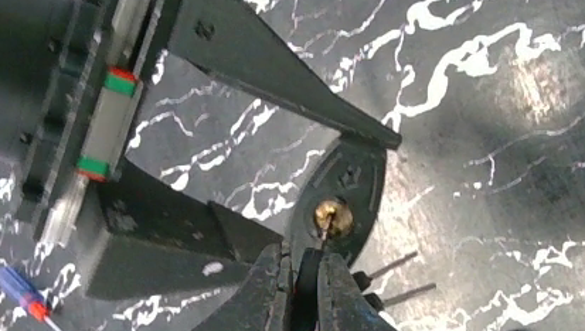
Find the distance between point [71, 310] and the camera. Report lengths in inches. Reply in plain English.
Measured from the camera, point [71, 310] is 23.3 in away.
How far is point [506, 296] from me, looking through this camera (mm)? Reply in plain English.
The camera sees point [506, 296] at a depth of 327 mm.
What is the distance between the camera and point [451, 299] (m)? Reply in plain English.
The z-distance from the camera to point [451, 299] is 0.347 m.
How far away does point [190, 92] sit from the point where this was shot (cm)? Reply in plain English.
The depth of point [190, 92] is 50.5 cm.
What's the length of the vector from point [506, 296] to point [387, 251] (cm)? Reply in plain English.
Between point [506, 296] and point [387, 251], the distance is 7.8 cm.
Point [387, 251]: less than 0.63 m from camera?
Yes
